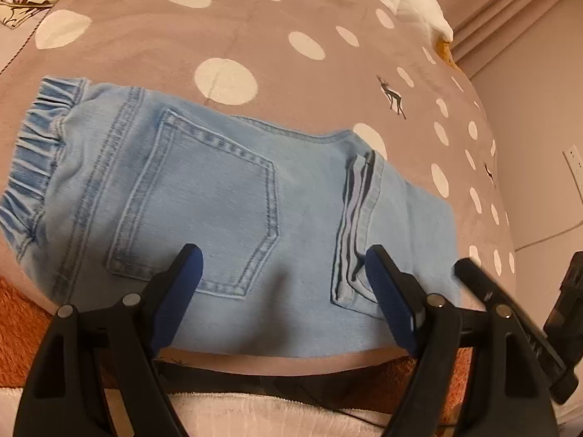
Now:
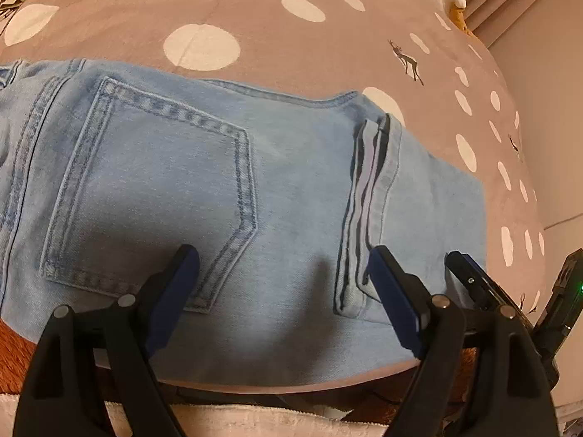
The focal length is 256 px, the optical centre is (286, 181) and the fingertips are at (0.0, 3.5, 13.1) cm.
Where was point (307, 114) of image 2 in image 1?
[311, 148]
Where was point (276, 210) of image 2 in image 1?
[292, 223]
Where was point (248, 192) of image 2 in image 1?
[274, 209]
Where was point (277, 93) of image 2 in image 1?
[289, 130]
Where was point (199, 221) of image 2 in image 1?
[239, 229]
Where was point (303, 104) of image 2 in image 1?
[308, 139]
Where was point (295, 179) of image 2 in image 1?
[305, 201]
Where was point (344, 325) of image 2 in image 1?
[338, 313]
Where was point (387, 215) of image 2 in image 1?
[370, 230]
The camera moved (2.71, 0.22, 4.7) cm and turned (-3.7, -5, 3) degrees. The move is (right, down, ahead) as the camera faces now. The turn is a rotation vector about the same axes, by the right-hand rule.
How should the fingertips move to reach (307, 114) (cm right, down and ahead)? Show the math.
Match in image 1: (311, 148)
Lens distortion: small
Without the rotation = (311, 148) rotated by (3.7, 5, -3) degrees = (332, 129)
Shift in x = 332 − 307 = 25 px
Pixels from centre = 332 − 286 = 46 px
Depth = (focal length × move right − pixels from centre × move ahead) / shift = (256 × 2.71 − 46 × 4.7) / 25 = (693.76 − 216.2) / 25 = 477.56 / 25 = 19.1 cm
Right of the camera = (x − centre x) × depth / focal length = (307 − 286) × 19.1 / 256 = 1.6 cm
Down from the camera = (y − centre y) × depth / focal length = (114 − 181) × 19.1 / 256 = -5.0 cm
From the fingertips = (right, down, depth) − fingertips = (1.6, -5.0, 19.1) − (0.0, 3.5, 13.1) = (1.6, -8.5, 6.0) cm
Would closing now pinch that exact spot? no
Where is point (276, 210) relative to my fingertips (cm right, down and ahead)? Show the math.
Match in image 1: (292, 223)
Lens distortion: small
Without the rotation = (292, 223) rotated by (3.7, 5, -3) degrees = (316, 205)
Shift in x = 316 − 276 = 40 px
Pixels from centre = 316 − 286 = 30 px
Depth = (focal length × move right − pixels from centre × move ahead) / shift = (256 × 2.71 − 30 × 4.7) / 40 = (693.76 − 141) / 40 = 552.76 / 40 = 13.8 cm
Right of the camera = (x − centre x) × depth / focal length = (276 − 286) × 13.8 / 256 = -0.5 cm
Down from the camera = (y − centre y) × depth / focal length = (210 − 181) × 13.8 / 256 = 1.6 cm
From the fingertips = (right, down, depth) − fingertips = (-0.5, 1.6, 13.8) − (0.0, 3.5, 13.1) = (-0.5, -1.9, 0.7) cm
Would closing now pinch that exact spot? maybe
